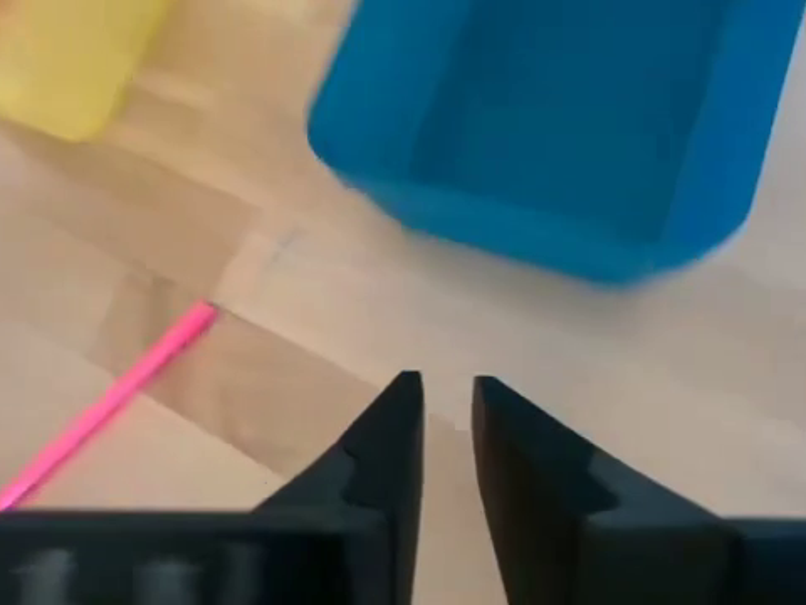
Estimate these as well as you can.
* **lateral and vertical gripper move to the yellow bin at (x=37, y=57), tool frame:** left: 17 centimeters and up: 7 centimeters
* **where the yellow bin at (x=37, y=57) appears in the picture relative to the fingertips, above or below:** above
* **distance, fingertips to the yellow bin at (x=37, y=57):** 24 centimeters
